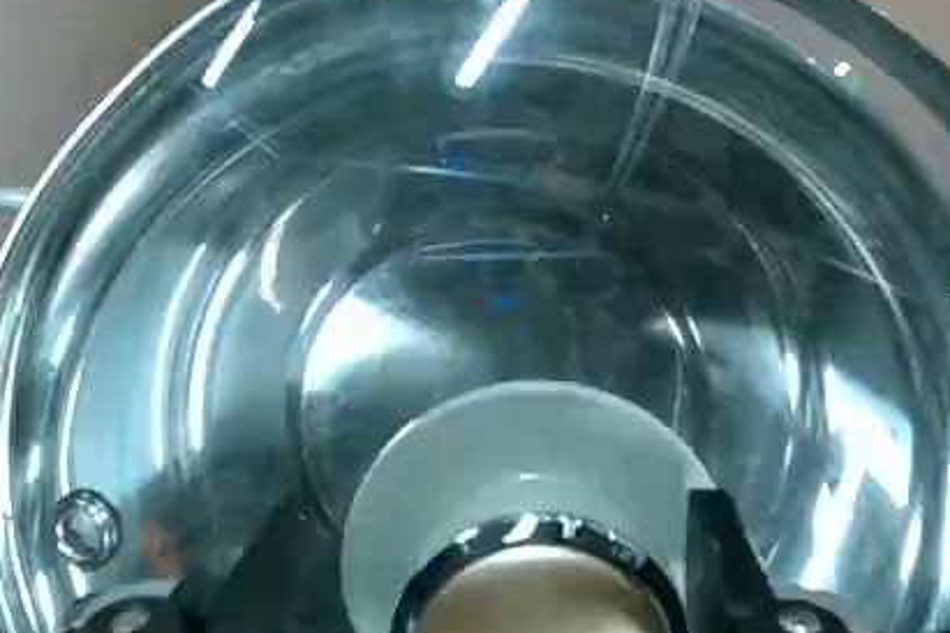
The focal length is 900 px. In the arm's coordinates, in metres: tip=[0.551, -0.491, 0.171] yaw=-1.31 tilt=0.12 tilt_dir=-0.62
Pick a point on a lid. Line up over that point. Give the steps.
Lid: pixel (618, 155)
Where the gripper would land: (495, 527)
Offset right in the image ≈ 0.029 m
Offset up in the image ≈ 0.067 m
Image right, in the arm's axes = (cos(yaw), sin(yaw)) = (cos(-1.31), sin(-1.31)) = (0.258, -0.966)
Image up, in the arm's axes = (-sin(yaw), cos(yaw)) = (0.966, 0.258)
Move = offset right × image right + offset up × image up = 0.029 × (0.258, -0.966) + 0.067 × (0.966, 0.258) = (0.072, -0.011) m
Target = tip + move = (0.551, -0.491) + (0.072, -0.011) = (0.623, -0.502) m
Distance to move = √(0.072² + (-0.011)²) = 0.073 m
Already lined up (within 0.02 m)? 0.073 ≥ 0.02, so no
